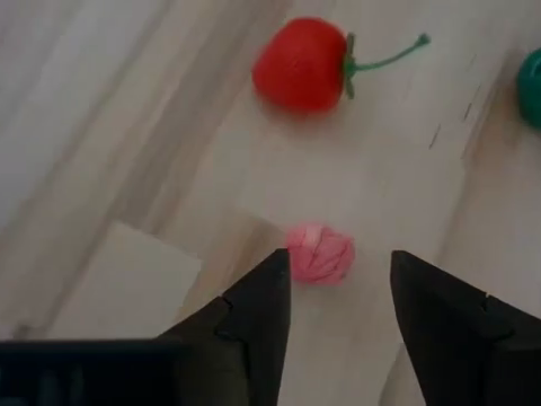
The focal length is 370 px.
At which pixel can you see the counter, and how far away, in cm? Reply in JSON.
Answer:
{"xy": [114, 134], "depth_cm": 16.6}

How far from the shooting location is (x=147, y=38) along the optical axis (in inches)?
6.90

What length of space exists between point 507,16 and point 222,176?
178mm

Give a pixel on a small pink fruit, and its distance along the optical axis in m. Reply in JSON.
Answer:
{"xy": [319, 254], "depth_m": 0.141}

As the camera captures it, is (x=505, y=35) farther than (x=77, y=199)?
Yes

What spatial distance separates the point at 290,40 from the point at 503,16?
0.132m

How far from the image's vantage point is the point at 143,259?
157mm

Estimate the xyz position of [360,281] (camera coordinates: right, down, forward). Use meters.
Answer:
(0.040, 0.035, 0.158)

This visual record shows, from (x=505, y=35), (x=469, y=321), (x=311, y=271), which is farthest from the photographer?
(x=505, y=35)

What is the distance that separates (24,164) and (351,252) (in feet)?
0.463

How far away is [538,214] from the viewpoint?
166mm

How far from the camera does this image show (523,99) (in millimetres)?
163

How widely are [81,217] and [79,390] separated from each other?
0.445 feet

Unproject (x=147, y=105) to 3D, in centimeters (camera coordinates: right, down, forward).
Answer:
(-5.5, -4.4, 16.9)

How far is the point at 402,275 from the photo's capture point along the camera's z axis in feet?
0.302

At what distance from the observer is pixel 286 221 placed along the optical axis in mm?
162

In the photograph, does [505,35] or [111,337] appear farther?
[505,35]

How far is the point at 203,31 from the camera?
0.581ft

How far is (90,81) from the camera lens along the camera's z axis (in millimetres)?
170
